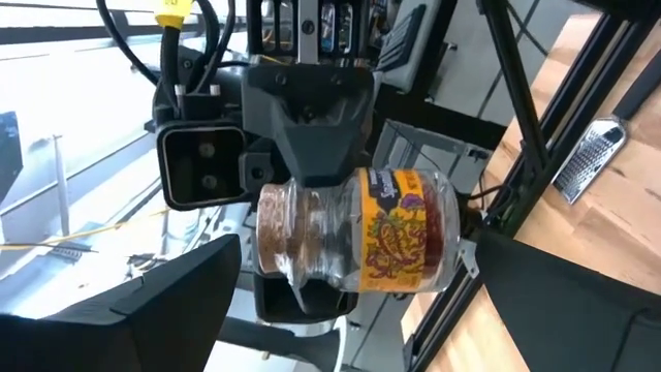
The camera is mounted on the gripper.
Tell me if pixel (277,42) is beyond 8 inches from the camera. no
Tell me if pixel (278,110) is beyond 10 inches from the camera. no
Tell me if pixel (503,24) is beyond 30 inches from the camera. no
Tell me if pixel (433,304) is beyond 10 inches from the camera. yes
